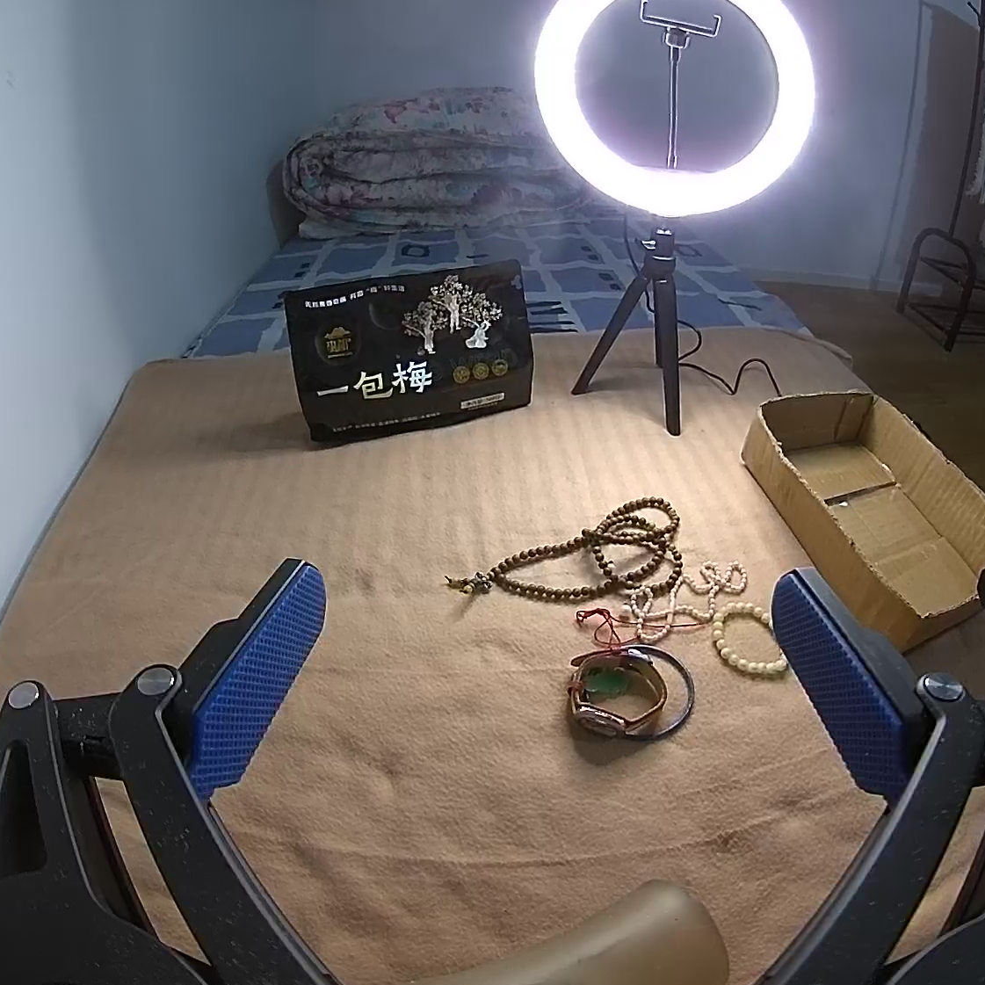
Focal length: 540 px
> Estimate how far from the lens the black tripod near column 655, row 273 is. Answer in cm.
52.2 centimeters
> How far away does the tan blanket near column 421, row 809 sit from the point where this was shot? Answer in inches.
9.5 inches
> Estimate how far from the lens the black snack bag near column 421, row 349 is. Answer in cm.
51.2 centimeters
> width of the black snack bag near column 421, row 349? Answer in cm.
14.9 centimeters
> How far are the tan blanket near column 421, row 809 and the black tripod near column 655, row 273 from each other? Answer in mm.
494 millimeters
